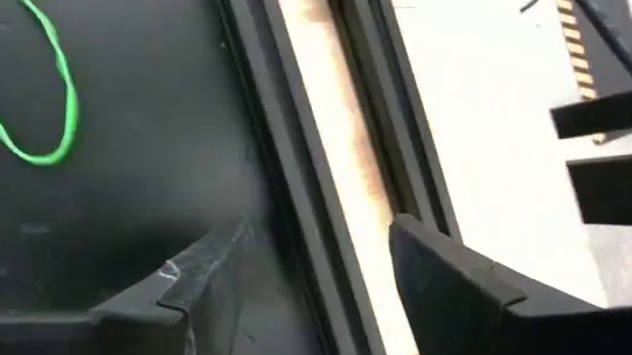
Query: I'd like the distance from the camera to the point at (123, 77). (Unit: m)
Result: 0.146 meters.
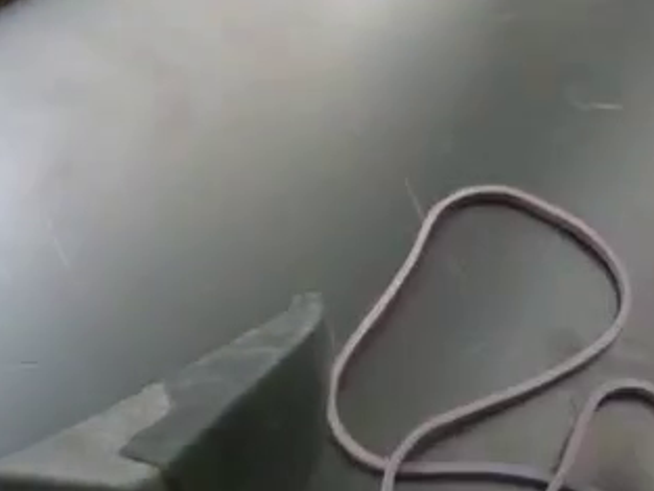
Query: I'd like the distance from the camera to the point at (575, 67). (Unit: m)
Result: 0.175 meters.
